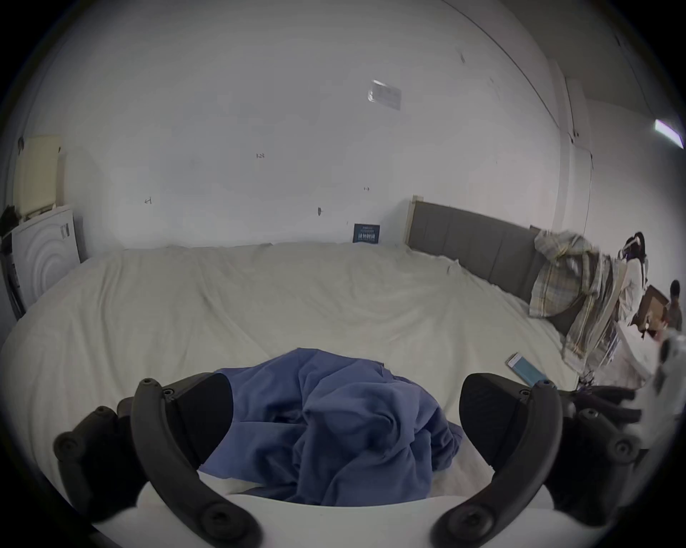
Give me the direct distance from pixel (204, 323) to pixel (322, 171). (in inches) 36.9
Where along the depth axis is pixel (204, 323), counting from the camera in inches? 14.8
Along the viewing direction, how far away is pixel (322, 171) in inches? 39.6
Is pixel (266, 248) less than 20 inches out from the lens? No.
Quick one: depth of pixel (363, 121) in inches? 37.3
